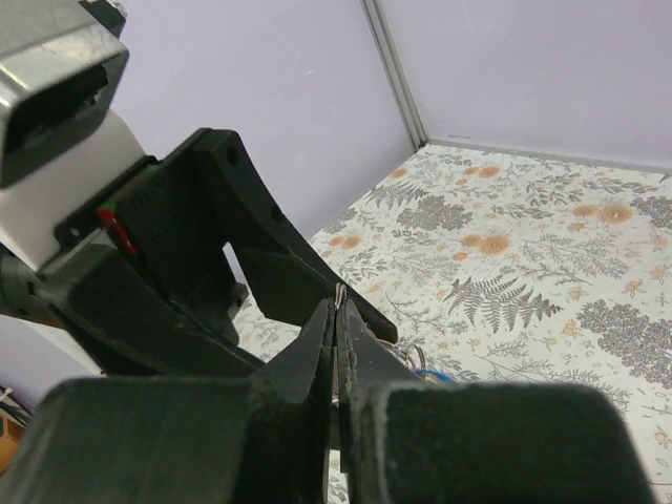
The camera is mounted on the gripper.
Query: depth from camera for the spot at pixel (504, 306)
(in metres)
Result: 0.554 m
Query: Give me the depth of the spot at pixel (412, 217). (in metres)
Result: 0.797 m
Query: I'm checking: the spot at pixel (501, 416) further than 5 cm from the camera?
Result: No
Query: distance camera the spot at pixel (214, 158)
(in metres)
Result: 0.158 m
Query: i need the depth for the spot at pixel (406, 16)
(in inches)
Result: 33.0 in
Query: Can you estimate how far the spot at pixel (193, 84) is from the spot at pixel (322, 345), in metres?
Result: 0.772 m
